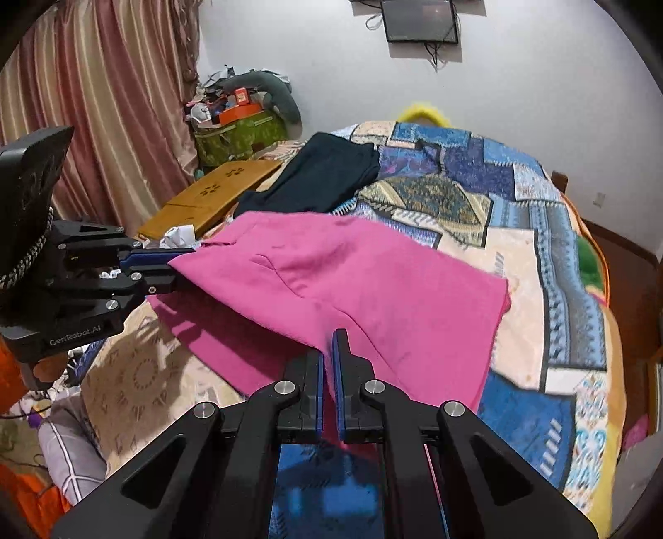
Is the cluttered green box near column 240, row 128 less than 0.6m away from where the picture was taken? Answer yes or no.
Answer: No.
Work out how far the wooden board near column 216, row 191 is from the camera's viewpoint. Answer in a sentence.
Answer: Looking through the camera, the wooden board near column 216, row 191 is about 0.78m away.
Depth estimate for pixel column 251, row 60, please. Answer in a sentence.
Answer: From where the picture was taken, pixel column 251, row 60 is about 1.35m away.
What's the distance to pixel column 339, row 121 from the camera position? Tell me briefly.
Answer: Pixel column 339, row 121 appears at a camera distance of 1.49m.
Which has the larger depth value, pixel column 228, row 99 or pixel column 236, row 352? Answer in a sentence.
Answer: Seen from the camera, of pixel column 228, row 99 and pixel column 236, row 352 the further one is pixel column 228, row 99.
